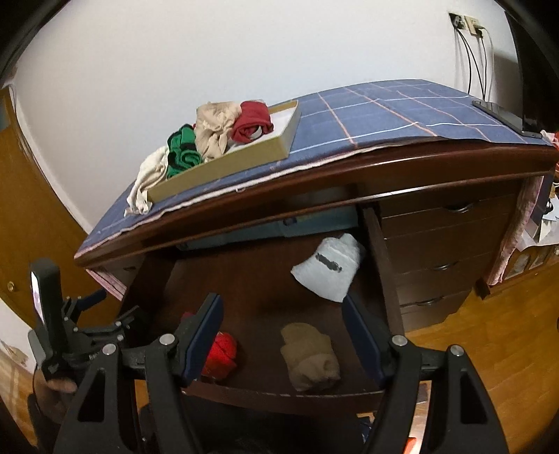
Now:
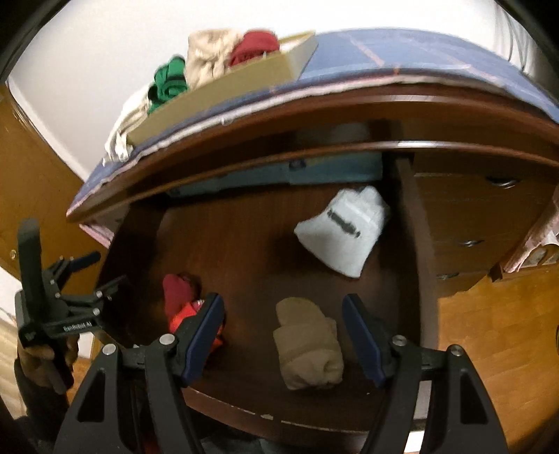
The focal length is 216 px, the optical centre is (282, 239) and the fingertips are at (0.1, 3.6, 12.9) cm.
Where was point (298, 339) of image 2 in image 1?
[301, 349]
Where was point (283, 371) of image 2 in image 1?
[291, 376]
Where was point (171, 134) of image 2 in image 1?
[193, 196]
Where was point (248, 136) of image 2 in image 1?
[256, 201]
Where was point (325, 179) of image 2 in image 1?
[311, 231]
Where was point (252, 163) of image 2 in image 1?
[255, 222]
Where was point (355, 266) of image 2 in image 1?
[340, 294]
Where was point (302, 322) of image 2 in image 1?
[303, 338]
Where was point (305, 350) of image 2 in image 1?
[308, 355]
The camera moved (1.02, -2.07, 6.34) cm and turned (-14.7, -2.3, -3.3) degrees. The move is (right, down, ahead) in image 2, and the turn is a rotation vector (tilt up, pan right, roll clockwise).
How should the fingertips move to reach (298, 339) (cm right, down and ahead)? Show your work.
In image 1: (301, 349)
Lens distortion: too large to triangulate
Estimated depth: about 16.6 cm
Right of the camera: about 1.3 cm
Down from the camera: about 8.4 cm
From the fingertips = (right, down, depth) - fingertips = (1.3, 8.4, 16.6) - (0.1, 3.6, 12.9) = (1.2, 4.8, 3.7) cm
Between the fingers? no
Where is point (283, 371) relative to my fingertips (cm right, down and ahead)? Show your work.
In image 1: (291, 376)
Lens distortion: large, but it mostly cancels out here
Without the rotation = (291, 376) rotated by (14.7, 2.3, 3.3) degrees = (293, 309)
Parallax in y = 309 - 371 = -62 px
Pixels from centre = 309 - 239 = 70 px
Depth = (focal length * move down - pixels from centre * move ahead) / parallax = (216 * (-2.07) - 70 * 6.34) / (-62) = (-447.12 - 443.8) / (-62) = -890.92 / (-62) = 14.4 cm
Right of the camera: about 0.1 cm
Down from the camera: about 10.2 cm
From the fingertips = (right, down, depth) - fingertips = (0.1, 10.2, 14.4) - (0.1, 3.6, 12.9) = (0.0, 6.6, 1.5) cm
Between the fingers? no
